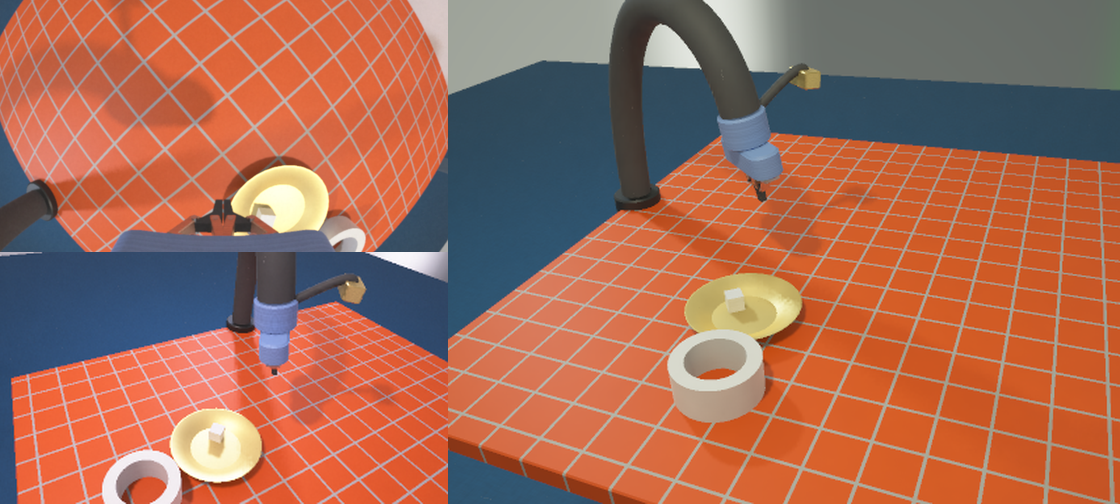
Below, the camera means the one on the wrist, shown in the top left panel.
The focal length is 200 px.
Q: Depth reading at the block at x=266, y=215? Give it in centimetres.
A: ~26.7 cm
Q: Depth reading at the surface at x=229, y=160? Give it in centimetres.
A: ~28.5 cm
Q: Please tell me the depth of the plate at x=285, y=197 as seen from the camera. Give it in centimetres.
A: ~29.0 cm
